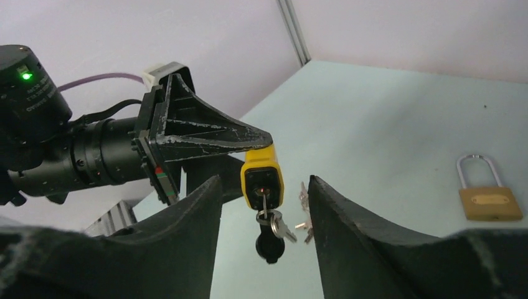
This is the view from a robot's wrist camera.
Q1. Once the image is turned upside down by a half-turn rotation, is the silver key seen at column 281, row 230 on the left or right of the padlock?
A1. right

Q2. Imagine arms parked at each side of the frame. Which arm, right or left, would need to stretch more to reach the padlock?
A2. left

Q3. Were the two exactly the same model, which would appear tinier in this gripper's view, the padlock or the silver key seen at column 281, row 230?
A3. the padlock

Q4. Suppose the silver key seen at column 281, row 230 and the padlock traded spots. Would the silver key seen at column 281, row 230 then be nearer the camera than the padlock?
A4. no

